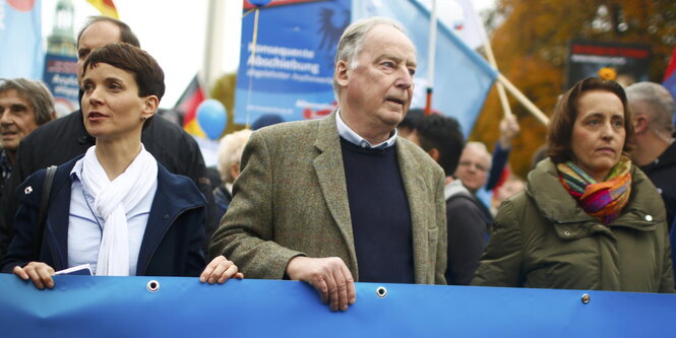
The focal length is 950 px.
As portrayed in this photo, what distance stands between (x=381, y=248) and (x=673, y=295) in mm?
1082

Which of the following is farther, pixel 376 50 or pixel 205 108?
pixel 205 108

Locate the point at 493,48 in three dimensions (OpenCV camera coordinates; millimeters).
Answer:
(3930, -3057, 23922)

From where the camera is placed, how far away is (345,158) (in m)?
3.58

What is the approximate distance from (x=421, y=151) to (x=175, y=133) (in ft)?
3.77

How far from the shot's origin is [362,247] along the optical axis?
3.43m

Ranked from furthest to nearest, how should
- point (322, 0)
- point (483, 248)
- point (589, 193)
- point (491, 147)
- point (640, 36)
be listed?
point (491, 147), point (640, 36), point (322, 0), point (483, 248), point (589, 193)

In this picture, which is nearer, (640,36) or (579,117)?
(579,117)

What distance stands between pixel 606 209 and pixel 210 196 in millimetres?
1753

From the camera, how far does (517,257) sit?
4.00 meters

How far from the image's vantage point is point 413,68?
12.1 feet

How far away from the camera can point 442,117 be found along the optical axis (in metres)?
5.67

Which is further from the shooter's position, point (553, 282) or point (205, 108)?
point (205, 108)

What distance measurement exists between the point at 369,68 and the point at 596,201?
1134mm

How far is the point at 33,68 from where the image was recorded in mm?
7887

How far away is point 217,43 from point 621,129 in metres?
36.9

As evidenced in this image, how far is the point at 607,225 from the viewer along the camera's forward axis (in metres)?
3.95

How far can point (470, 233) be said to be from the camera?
4871 millimetres

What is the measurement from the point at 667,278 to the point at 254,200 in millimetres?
1820

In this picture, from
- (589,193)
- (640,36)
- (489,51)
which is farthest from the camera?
(640,36)

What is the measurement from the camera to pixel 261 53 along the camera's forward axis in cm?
737

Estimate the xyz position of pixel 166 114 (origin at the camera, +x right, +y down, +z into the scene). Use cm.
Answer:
(-178, -57, 980)

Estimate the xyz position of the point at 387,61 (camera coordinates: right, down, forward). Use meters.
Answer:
(0.19, -0.41, 3.59)
